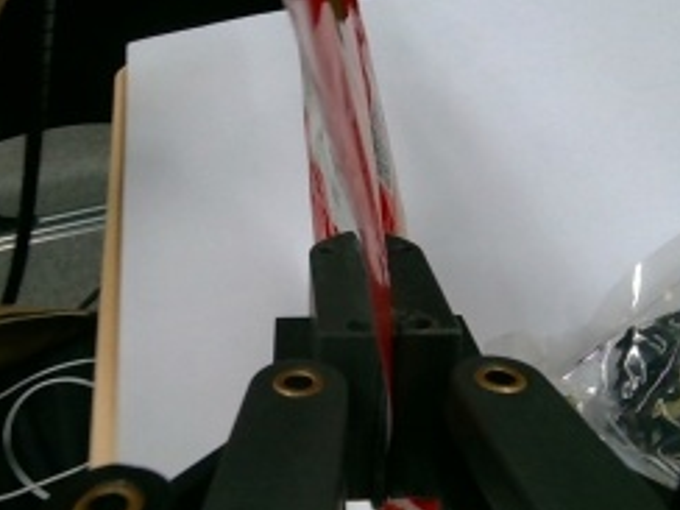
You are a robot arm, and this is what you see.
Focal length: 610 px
[request] I want to know how far the spot at (43, 199) is from the camera.
(A) 296.9 centimeters (B) 143.3 centimeters
[reply] B
[request] What is the depth value of the spot at (149, 319)?
(A) 14.3 centimeters (B) 27.2 centimeters
[reply] B
[request] Depth comparison between the spot at (399, 305) and the spot at (68, 271): which is farther?
(A) the spot at (68, 271) (B) the spot at (399, 305)
[reply] A
[request] What's the spatial distance between the spot at (285, 388) and the spot at (68, 271)?
(A) 67.6 centimeters (B) 131.4 centimeters
[reply] B
[request] I need to know: is the spot at (519, 40) over 100 centimeters from the camera?
(A) No (B) Yes
[reply] A
[request] Please determine how far apart the spot at (221, 330) and the spot at (399, 305) are.
(A) 19.0 centimeters (B) 30.8 centimeters
[reply] A
